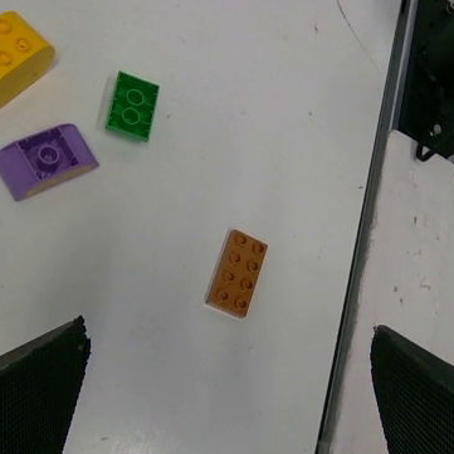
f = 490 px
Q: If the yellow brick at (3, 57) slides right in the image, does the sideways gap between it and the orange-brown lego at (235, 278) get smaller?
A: Yes.
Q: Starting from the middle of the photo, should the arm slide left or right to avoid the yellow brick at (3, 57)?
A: Right.
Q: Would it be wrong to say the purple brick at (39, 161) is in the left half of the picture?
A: No.
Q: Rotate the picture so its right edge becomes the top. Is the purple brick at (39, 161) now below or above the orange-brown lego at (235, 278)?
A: Below.
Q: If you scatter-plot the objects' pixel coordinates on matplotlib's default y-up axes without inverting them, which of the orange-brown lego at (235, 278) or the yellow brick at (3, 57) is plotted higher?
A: The orange-brown lego.
